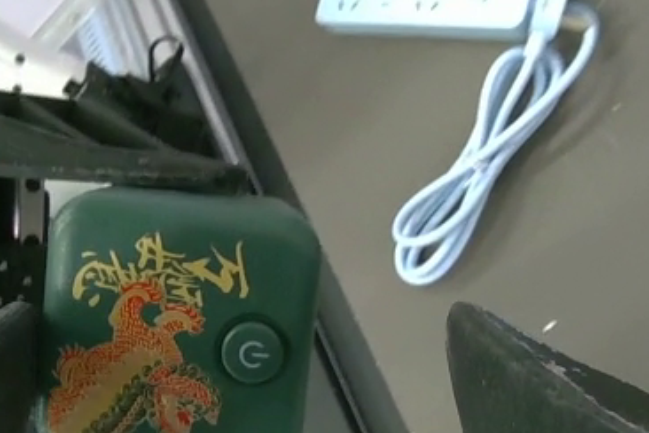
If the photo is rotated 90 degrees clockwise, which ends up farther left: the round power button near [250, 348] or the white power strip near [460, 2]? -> the round power button
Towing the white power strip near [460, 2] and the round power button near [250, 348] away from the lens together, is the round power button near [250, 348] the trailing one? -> yes
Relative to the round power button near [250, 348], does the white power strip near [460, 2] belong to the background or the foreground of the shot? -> the background
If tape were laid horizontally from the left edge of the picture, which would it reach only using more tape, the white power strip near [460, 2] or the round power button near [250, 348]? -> the white power strip
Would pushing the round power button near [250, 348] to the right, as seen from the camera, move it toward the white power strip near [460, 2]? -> yes
